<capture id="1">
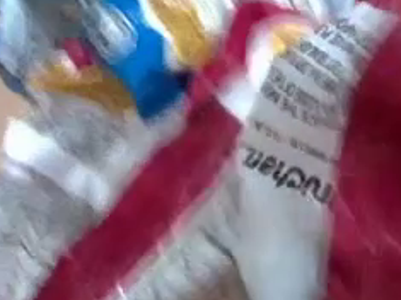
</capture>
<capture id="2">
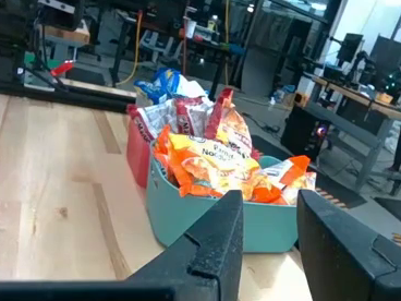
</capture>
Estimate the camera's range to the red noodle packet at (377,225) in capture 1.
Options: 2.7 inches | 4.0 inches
2.7 inches
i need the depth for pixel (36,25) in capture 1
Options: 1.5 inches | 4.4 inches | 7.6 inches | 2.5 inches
7.6 inches
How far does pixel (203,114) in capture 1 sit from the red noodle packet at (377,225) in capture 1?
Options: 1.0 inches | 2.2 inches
2.2 inches
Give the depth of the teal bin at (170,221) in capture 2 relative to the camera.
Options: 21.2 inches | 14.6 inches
14.6 inches
